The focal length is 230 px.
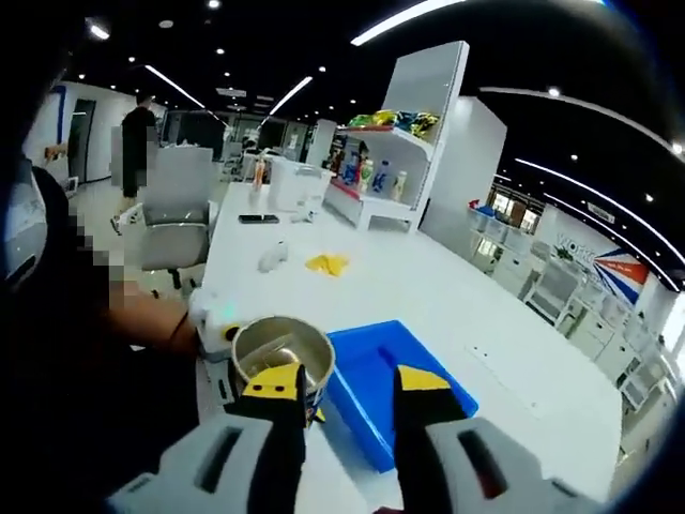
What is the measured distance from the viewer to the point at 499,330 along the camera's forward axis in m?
0.588

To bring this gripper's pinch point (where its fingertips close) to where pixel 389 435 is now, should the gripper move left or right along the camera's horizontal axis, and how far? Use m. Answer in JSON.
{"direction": "right", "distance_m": 0.041}

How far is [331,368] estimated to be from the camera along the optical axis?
130mm

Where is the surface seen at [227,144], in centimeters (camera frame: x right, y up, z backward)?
(-344.8, 310.0, -487.1)

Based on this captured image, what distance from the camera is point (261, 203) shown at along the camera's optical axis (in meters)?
1.112

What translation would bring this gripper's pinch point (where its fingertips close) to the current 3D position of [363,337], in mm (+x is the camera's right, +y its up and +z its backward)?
(5, -82, -243)

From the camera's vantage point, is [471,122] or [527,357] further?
[471,122]

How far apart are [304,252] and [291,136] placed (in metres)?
6.253

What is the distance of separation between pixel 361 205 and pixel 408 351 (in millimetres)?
821

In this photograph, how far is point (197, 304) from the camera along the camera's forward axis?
20.8cm

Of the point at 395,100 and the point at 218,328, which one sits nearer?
the point at 218,328

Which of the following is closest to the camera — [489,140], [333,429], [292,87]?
[333,429]

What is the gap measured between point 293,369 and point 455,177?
2985mm

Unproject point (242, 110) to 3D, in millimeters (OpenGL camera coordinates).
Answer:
(-3157, 4157, -4805)

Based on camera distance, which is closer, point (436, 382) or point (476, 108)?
point (436, 382)

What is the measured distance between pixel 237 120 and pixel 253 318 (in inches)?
265.84

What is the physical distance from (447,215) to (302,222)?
6.993 ft

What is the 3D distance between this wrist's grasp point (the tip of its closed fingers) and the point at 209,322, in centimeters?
18.3

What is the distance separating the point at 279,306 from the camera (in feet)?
1.535

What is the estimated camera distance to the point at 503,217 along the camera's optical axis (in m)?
2.295

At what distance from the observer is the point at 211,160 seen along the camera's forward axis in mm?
1117

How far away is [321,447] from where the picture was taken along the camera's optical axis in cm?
22.2

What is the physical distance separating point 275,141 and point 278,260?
6422 millimetres

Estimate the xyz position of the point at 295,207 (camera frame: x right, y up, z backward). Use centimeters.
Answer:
(-29.3, 25.5, -109.2)

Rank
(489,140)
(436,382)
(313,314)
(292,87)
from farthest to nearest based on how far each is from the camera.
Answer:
(292,87) > (489,140) > (313,314) > (436,382)

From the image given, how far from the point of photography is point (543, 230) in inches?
191.11

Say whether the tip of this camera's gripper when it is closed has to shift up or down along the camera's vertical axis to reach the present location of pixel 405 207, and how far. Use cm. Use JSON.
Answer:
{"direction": "up", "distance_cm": 33.0}
